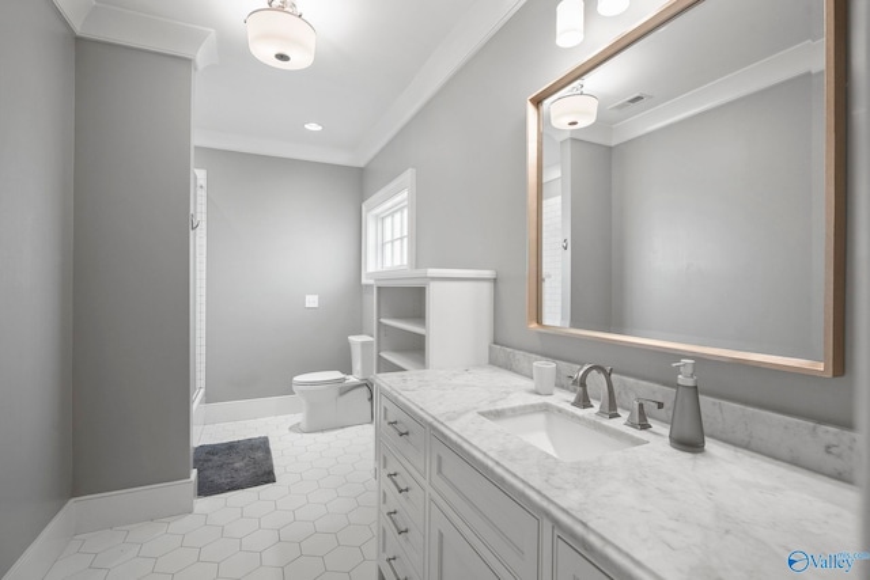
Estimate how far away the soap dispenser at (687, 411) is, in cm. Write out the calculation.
Edge pixels: (687, 359), (687, 451)
Actual size ≈ 21.7 cm
Size in pixels = 451 - 359 = 92 px
Focal length ≈ 420 px
Distance from the camera = focal length · actual size / size in pixels = 420 · 21.7 / 92 = 99.1 cm
